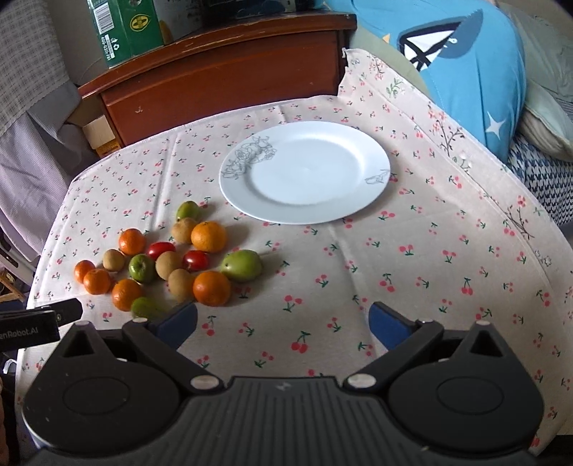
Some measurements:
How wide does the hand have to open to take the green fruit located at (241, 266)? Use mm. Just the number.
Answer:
35
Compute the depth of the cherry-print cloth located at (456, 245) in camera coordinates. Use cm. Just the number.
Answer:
22.0
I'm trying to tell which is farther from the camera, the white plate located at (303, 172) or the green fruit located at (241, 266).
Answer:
white plate
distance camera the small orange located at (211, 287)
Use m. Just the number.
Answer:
0.204
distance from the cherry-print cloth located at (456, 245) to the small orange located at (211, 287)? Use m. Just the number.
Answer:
0.228
